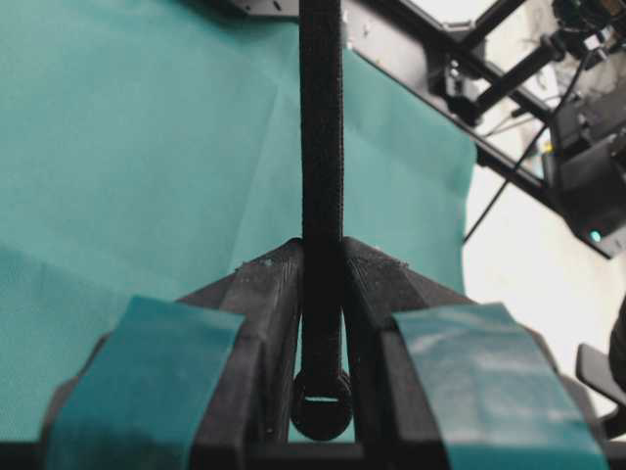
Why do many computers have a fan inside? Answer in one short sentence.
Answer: A fan moves air over the hot parts to keep them from overheating.
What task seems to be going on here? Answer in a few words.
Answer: Handling a black strap
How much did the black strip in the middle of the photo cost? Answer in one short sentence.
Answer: I can't tell its price from the photo.
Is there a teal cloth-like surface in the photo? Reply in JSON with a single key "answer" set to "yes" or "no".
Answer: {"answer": "yes"}
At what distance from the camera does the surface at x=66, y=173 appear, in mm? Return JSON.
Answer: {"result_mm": 414}
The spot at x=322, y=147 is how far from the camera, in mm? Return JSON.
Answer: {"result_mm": 144}
